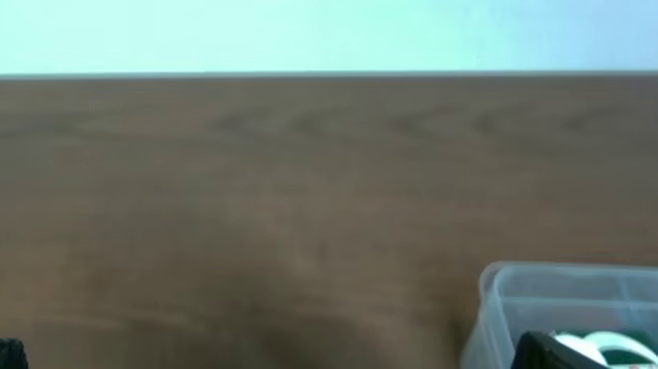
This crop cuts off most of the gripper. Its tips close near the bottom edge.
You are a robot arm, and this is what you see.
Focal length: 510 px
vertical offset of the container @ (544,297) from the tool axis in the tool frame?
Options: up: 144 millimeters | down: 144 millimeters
down: 144 millimeters
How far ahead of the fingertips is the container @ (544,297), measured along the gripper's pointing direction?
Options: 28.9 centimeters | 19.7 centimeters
19.7 centimeters
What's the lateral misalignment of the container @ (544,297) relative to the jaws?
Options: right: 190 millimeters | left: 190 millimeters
right: 190 millimeters
